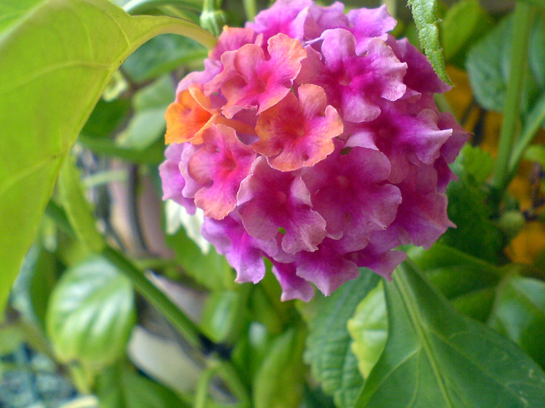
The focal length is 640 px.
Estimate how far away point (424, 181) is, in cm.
9.8
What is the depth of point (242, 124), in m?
0.098
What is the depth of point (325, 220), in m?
0.093
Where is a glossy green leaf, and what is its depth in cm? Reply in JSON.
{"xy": [92, 314], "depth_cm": 18.9}
